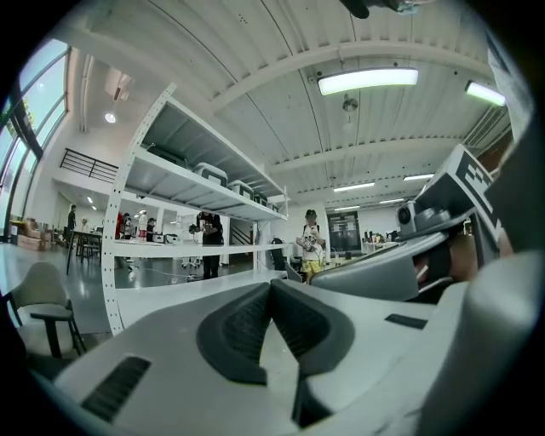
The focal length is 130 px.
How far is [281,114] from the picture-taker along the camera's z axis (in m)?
1.705

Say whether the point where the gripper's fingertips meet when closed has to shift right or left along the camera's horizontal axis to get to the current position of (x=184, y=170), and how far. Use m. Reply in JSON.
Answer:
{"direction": "left", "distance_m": 0.489}

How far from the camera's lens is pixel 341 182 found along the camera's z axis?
13.366 feet

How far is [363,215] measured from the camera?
5756mm

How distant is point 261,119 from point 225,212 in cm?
158.6

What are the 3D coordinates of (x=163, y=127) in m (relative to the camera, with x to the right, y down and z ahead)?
(-0.796, -0.654, 0.671)

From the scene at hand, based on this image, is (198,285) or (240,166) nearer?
(198,285)

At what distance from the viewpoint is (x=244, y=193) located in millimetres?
1282

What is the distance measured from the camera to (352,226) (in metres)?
6.008

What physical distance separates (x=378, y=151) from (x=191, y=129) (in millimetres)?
3310

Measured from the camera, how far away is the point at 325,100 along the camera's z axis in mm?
1404

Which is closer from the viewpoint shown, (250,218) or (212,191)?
(212,191)

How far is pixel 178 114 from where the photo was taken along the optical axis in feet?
1.971

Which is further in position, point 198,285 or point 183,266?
point 183,266

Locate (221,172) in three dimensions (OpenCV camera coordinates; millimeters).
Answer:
(-434, -376, 1055)

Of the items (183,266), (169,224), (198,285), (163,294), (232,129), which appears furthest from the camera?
(169,224)

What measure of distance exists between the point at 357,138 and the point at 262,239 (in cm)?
275.9

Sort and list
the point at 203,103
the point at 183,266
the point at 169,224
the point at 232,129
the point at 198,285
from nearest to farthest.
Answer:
the point at 198,285 → the point at 203,103 → the point at 232,129 → the point at 183,266 → the point at 169,224

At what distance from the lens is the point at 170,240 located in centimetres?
477.7

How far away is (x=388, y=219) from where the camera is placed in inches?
204.43

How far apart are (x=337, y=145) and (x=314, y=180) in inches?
62.84

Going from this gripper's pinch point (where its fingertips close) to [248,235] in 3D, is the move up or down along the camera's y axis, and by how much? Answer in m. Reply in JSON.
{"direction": "down", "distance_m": 0.832}

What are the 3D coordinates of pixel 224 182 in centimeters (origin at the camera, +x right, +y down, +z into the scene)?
(-40.4, -28.1, 105.0)

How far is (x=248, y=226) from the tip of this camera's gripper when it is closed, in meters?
5.583

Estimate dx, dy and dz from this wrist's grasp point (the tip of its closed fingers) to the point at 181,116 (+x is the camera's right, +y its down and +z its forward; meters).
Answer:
(-0.603, -0.713, 0.512)

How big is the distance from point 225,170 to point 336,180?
12.208ft

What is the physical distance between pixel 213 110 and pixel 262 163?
1.481 metres
